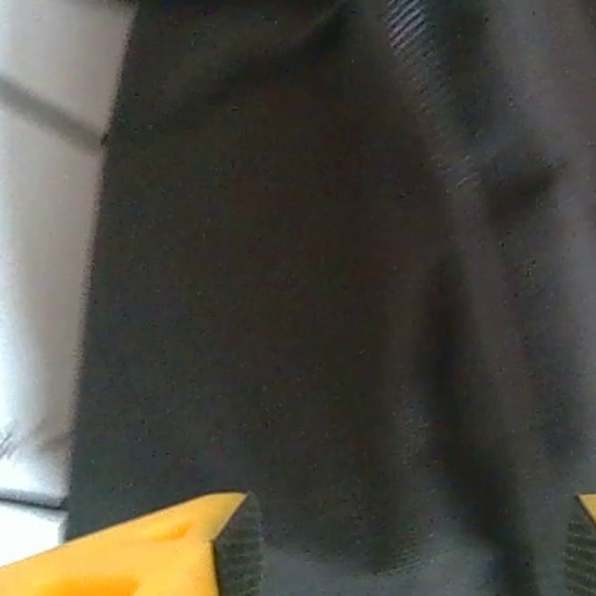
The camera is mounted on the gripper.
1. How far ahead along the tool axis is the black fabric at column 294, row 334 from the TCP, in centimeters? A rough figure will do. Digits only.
7
